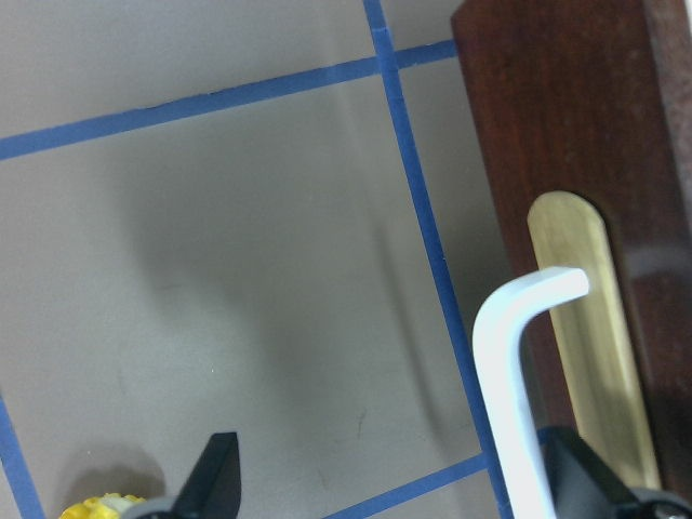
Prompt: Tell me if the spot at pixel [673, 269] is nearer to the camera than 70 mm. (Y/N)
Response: N

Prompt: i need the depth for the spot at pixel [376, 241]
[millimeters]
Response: 283 mm

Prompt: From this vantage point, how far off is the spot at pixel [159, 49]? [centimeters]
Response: 25.3 cm

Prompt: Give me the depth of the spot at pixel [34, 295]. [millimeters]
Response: 245 mm

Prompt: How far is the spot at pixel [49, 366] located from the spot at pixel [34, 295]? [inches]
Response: 1.4 in

